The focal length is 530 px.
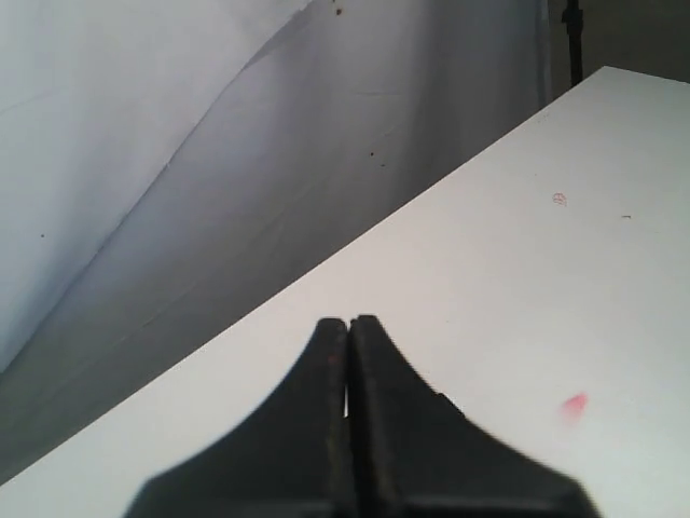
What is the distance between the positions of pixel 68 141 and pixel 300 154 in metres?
0.34

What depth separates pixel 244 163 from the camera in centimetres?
81.0

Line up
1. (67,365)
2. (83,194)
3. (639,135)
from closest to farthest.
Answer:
(639,135), (83,194), (67,365)

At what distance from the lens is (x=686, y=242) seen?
498mm

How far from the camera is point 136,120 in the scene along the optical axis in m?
0.69

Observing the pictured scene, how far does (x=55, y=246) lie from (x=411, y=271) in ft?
1.51

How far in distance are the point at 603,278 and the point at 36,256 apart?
654 mm

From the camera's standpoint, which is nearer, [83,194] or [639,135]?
[639,135]

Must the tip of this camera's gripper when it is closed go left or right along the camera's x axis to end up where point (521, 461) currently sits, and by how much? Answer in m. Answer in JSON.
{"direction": "right", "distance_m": 0.019}

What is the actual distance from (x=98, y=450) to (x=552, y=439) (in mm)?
390

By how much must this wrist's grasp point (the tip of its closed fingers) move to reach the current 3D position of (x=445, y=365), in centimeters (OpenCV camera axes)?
(8.7, 8.1, 34.1)

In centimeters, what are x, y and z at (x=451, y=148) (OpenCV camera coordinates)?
(22.0, -17.6, 108.0)

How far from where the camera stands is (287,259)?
0.95 m

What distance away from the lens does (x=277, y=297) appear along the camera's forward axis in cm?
57.7

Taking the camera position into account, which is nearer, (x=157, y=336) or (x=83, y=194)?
(x=83, y=194)

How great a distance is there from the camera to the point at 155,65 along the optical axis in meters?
0.68

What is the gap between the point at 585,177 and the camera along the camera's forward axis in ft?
1.95

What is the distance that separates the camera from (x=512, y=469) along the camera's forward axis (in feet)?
0.20

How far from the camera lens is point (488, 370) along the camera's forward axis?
0.45 m

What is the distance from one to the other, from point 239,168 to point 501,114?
0.59 metres

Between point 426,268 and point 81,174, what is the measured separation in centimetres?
44.7

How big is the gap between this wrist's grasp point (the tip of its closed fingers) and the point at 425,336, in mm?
380

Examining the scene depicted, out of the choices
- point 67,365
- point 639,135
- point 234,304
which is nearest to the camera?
point 639,135

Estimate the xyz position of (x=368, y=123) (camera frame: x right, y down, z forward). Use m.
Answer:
(0.043, -0.193, 0.918)

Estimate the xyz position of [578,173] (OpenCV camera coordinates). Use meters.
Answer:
(0.266, -0.070, 0.604)

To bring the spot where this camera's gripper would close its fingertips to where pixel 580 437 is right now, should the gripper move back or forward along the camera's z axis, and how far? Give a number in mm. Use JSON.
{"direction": "forward", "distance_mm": 269}

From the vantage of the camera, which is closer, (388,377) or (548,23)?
(388,377)
